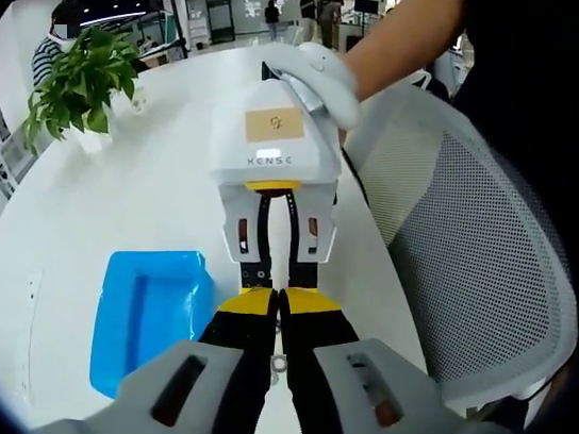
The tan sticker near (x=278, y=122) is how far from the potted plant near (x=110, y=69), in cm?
54.3 centimetres.

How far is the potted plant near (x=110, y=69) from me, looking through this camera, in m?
0.369 metres.

